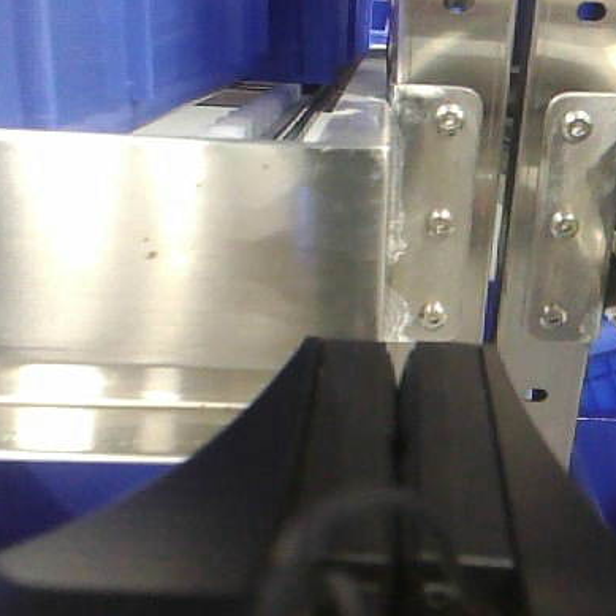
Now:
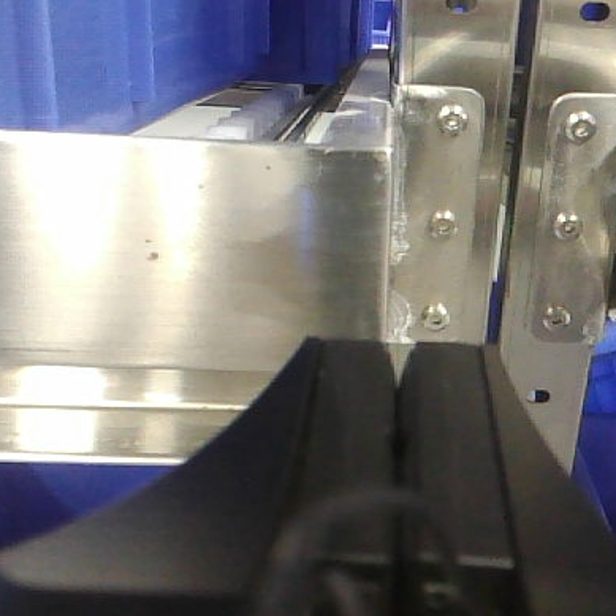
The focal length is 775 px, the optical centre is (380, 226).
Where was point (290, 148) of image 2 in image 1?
[288, 147]
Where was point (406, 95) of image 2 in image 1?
[403, 95]
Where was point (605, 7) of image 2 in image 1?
[602, 6]
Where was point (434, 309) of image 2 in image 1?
[432, 308]
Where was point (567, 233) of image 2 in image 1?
[564, 232]
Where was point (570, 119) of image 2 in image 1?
[567, 118]
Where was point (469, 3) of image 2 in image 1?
[466, 3]
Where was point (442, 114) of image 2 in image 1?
[439, 114]
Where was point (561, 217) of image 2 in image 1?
[558, 216]
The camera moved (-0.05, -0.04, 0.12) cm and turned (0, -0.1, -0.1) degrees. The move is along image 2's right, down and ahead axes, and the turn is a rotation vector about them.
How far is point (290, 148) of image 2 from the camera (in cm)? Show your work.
In image 1: (288, 147)
Lens distortion: small
With the camera's turn undone = (288, 147) rotated by (0, 0.1, 0.1) degrees = (290, 147)
Shift in y = 147 - 148 = -1 px, too small to triangulate
Depth ≈ 20.6 cm
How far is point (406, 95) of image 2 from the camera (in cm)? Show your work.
In image 1: (403, 95)
Lens distortion: small
With the camera's turn undone = (403, 95) rotated by (0, 0.1, 0.1) degrees = (405, 95)
Shift in x = 405 - 406 = -1 px, too small to triangulate
Depth ≈ 33.1 cm
